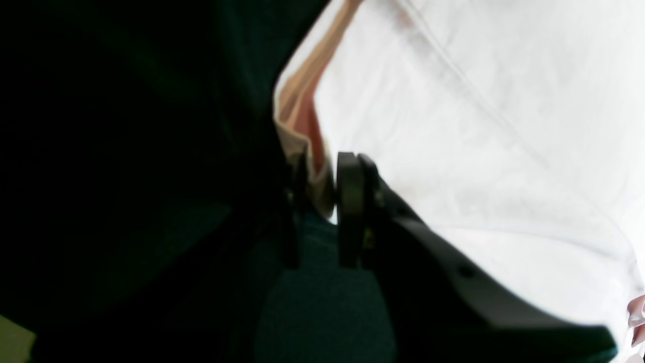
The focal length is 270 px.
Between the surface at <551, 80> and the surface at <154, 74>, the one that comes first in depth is the surface at <154, 74>.
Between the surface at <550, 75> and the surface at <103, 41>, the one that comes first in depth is the surface at <103, 41>.
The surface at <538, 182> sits 0.199 m from the camera.
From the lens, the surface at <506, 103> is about 0.180 m away.
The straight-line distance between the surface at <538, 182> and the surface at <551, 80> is 0.072 m.
